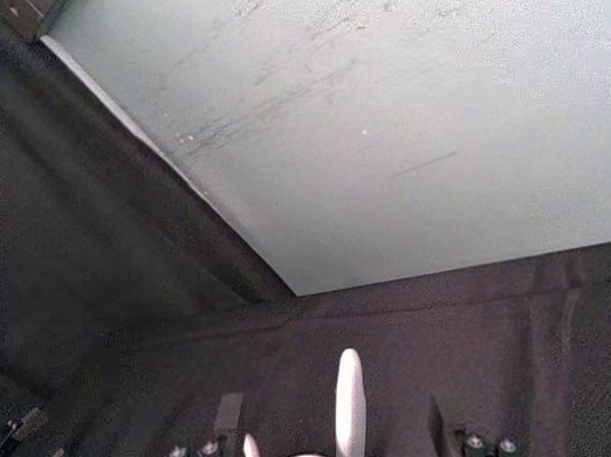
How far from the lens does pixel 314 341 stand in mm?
471

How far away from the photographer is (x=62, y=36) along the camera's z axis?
2.720ft

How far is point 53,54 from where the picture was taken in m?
0.850

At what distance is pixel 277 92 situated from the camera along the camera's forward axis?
740 mm

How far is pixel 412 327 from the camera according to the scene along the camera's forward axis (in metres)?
0.397

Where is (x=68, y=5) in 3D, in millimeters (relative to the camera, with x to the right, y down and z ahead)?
(-397, -375, 774)

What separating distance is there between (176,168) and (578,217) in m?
0.742

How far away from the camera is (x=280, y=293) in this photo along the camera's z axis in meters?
1.094

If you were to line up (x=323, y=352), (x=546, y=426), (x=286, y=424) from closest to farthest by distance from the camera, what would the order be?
(x=546, y=426) < (x=286, y=424) < (x=323, y=352)

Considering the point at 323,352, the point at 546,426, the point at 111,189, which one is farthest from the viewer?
the point at 111,189

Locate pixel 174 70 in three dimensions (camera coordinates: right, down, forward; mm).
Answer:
(-222, -269, 787)

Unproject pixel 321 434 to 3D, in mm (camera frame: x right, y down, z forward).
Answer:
(13, 173, 382)

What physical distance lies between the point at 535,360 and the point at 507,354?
0.020 m

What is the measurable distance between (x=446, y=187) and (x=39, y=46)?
76.4cm

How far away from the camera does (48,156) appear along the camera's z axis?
0.868 m

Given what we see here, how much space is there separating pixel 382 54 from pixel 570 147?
0.937 feet

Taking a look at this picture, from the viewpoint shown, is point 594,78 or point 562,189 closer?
point 594,78

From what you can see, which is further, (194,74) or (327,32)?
(194,74)

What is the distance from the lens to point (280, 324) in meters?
0.533

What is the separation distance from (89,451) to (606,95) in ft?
2.656

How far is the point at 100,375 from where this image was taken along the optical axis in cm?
79.4

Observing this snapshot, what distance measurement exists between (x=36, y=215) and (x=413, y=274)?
28.91 inches

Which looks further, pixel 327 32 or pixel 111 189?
pixel 111 189
